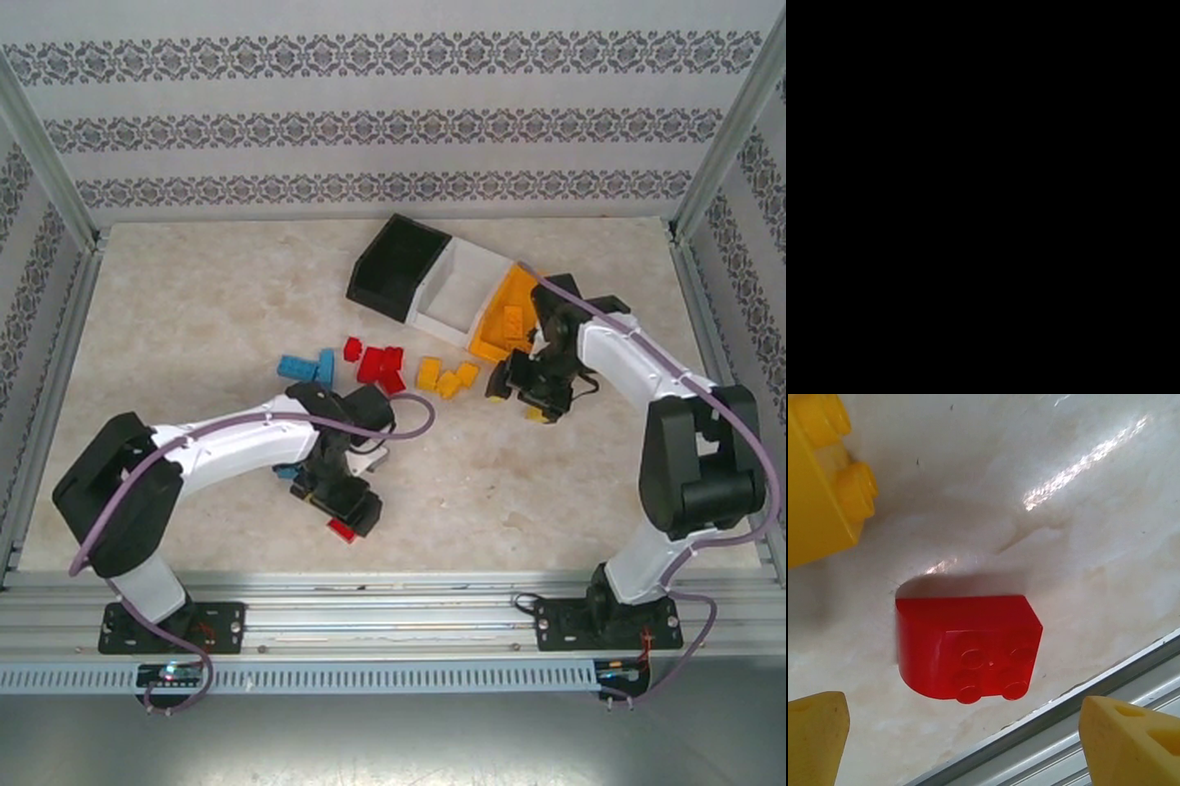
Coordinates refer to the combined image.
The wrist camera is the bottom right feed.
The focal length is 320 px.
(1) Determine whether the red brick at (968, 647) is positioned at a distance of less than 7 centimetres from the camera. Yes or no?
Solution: no
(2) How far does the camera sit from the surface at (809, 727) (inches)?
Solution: 2.7 inches
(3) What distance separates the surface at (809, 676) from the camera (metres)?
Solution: 0.120 metres
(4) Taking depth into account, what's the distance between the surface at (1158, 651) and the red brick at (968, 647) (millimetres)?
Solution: 117 millimetres
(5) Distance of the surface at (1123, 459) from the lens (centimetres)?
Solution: 10.3 centimetres
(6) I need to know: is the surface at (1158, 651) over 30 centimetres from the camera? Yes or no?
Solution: no
